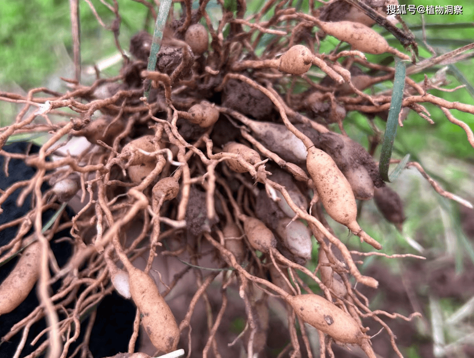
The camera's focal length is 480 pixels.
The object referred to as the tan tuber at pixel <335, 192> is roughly 0.040 m long.
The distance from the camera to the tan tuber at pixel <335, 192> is 0.156 m.
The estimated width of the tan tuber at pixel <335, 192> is 0.011 m.
